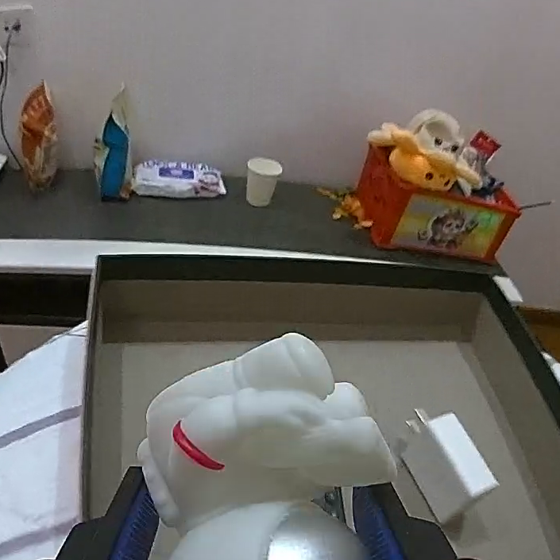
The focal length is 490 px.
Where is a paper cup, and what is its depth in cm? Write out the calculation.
Pixel: (264, 180)
Edge pixels: (261, 207), (265, 158)
Size in the image = sqrt((265 - 261)^2 + (207 - 158)^2) = 49 px
Real size ≈ 10.6 cm
Depth = focal length * real size / size in the image = 490 * 10.6 / 49 = 106.0 cm
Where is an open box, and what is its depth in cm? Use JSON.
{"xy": [295, 264], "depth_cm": 30.5}
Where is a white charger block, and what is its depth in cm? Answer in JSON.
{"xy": [450, 466], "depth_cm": 23.9}
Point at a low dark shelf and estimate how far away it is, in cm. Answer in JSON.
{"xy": [184, 220], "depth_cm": 95.0}
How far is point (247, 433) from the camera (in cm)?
9.8
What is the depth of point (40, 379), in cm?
28.1
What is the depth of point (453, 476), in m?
0.238
